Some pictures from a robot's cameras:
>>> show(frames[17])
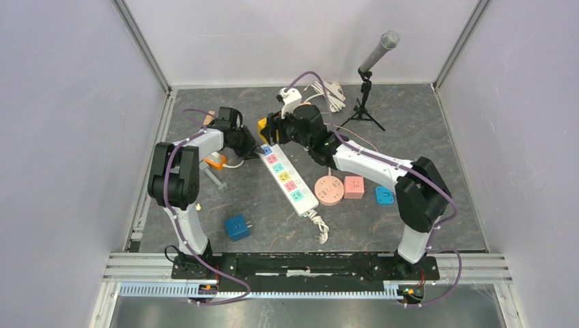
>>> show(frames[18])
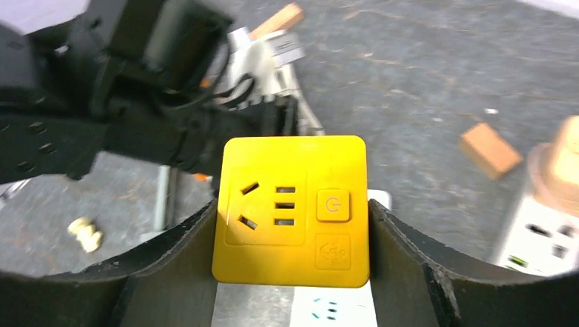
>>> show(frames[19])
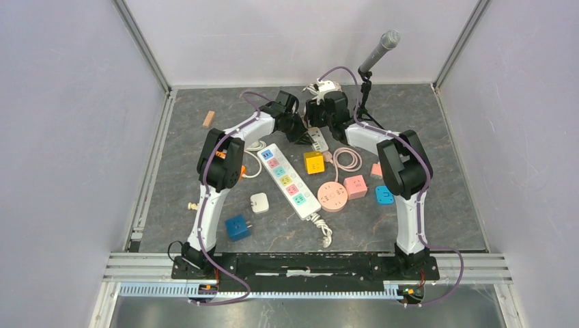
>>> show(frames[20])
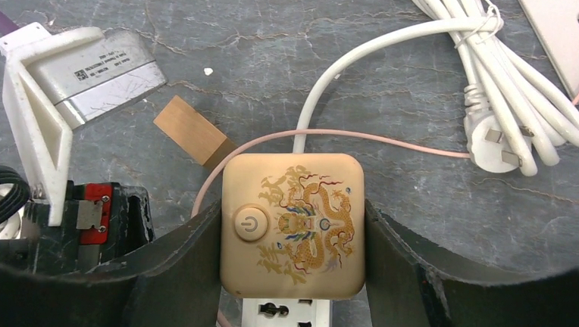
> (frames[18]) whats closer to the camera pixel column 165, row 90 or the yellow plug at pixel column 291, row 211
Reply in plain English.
Pixel column 165, row 90 and the yellow plug at pixel column 291, row 211 differ in depth, and the closer of them is the yellow plug at pixel column 291, row 211.
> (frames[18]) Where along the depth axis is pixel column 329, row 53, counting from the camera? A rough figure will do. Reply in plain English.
The z-distance from the camera to pixel column 329, row 53 is 0.43 meters.
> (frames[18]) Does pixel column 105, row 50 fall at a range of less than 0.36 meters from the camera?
yes
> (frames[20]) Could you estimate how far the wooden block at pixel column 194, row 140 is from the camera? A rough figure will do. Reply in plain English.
The z-distance from the camera to the wooden block at pixel column 194, row 140 is 0.22 meters.
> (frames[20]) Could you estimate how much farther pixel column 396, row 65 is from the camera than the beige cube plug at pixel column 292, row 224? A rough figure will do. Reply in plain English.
Pixel column 396, row 65 is more remote from the camera than the beige cube plug at pixel column 292, row 224 by 0.11 meters.
